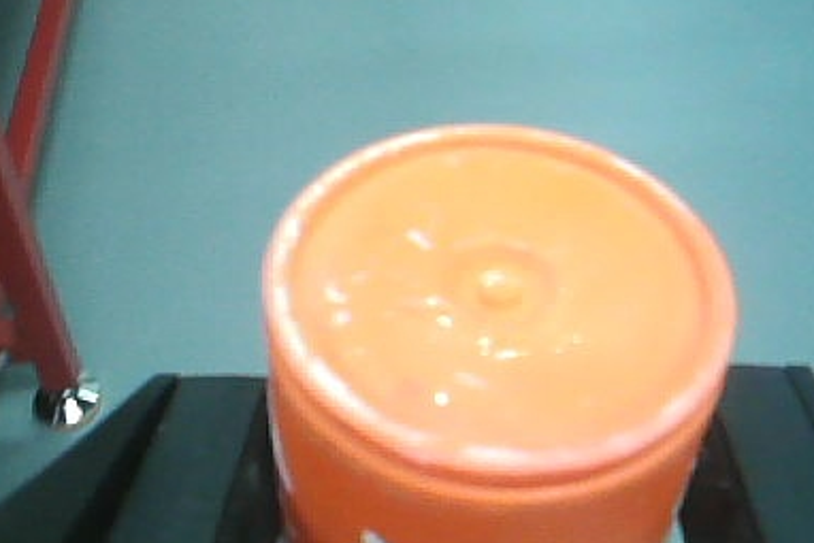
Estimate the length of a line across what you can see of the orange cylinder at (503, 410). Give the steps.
Actual size ~ 4.1 cm
Opposite edges: (271, 410), (710, 410)
Apparent size = 710 - 271 = 439 px
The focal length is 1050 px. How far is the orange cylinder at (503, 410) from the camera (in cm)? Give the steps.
Depth = focal length * actual size / apparent size = 1050 * 4.1 / 439 = 9.8 cm
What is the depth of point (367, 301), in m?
0.102
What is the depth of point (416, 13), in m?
1.981
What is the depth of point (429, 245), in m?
0.108
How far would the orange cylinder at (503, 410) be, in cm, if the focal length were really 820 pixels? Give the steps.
Depth = focal length * actual size / apparent size = 820 * 4.1 / 439 = 7.7 cm
